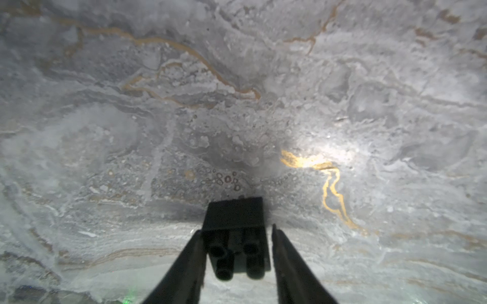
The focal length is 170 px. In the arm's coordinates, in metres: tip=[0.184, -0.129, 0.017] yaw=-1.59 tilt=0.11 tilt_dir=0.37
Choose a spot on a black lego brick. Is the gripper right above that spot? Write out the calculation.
Black lego brick: at (233, 215)
Going straight down, the gripper lands at: (240, 240)
Error right in the picture ≈ -0.003 m
Error up in the picture ≈ 0.017 m
Picture right, in the arm's axes = (cos(yaw), sin(yaw)) = (cos(-1.59), sin(-1.59)) = (-0.019, -1.000)
Picture up, in the arm's axes = (-sin(yaw), cos(yaw)) = (1.000, -0.019)
Move = error right × picture right + error up × picture up = -0.003 × (-0.019, -1.000) + 0.017 × (1.000, -0.019) = (0.017, 0.003) m
Goal = tip + move = (0.184, -0.129) + (0.017, 0.003) = (0.201, -0.126) m
Distance to move = √(0.017² + 0.003²) = 0.017 m
Lined up (within 0.02 m)? 0.017 < 0.02, so yes
